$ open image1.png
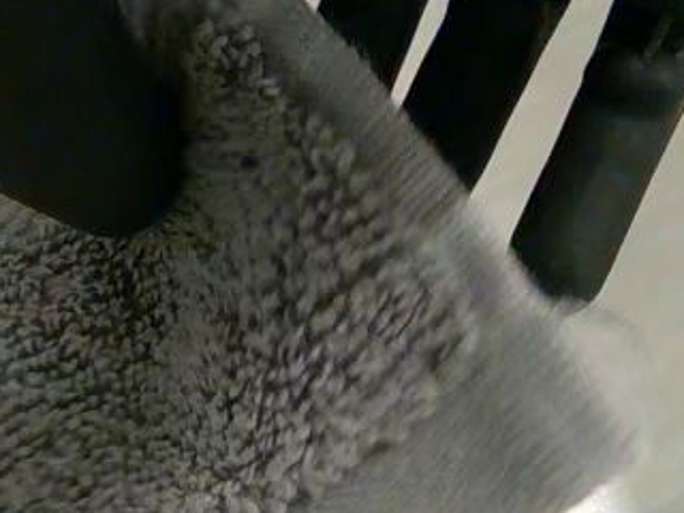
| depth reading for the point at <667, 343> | 58cm |
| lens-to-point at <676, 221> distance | 56cm |
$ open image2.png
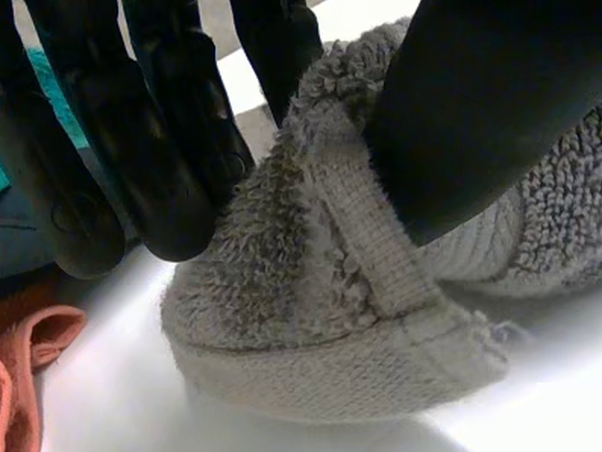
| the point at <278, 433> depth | 17cm |
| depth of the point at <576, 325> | 16cm |
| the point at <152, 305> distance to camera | 25cm |
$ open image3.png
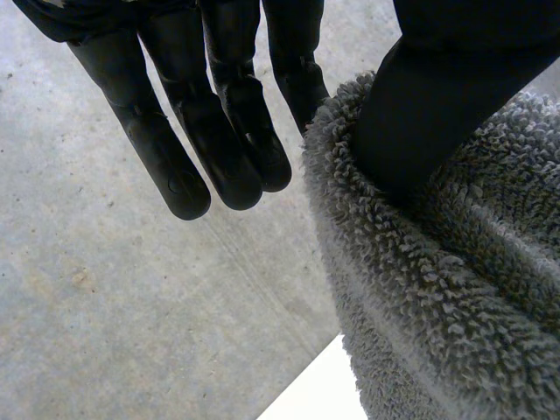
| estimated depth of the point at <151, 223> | 65cm |
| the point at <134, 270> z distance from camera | 63cm |
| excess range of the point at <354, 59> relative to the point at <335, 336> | 13cm |
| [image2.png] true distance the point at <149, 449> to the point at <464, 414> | 10cm |
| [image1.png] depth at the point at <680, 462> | 59cm |
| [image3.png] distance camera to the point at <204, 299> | 65cm |
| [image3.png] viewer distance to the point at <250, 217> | 71cm |
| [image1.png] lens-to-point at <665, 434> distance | 59cm |
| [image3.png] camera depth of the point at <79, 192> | 62cm |
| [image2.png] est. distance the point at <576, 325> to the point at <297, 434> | 8cm |
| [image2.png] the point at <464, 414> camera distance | 15cm |
